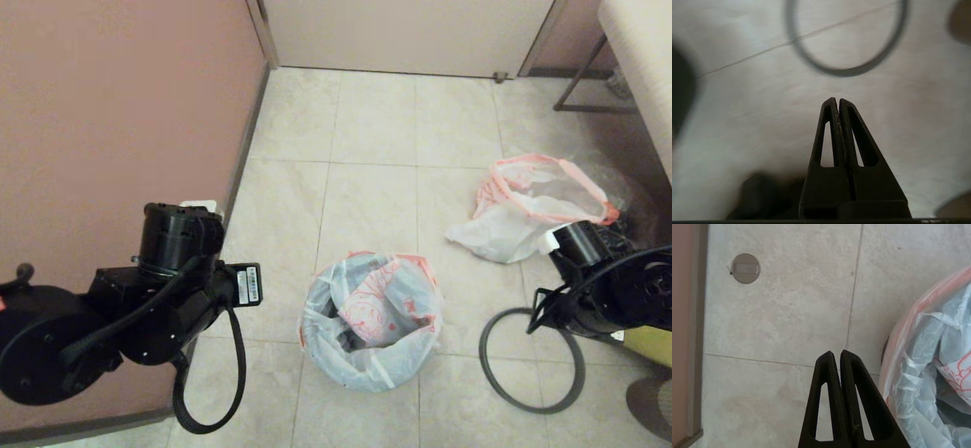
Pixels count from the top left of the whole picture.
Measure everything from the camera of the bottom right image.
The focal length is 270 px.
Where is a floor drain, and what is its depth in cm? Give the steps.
Location: (745, 267)
Edges: (735, 256), (755, 280)
Apparent size = √((755 − 735)² + (280 − 256)²) = 31 px
Physical size ≈ 6.2 cm
Depth = focal length × physical size ÷ apparent size = 270 × 6.2 ÷ 31 = 54.0 cm
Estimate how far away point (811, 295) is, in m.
0.55
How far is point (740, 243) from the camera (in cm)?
54.3
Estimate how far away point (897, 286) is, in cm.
53.6
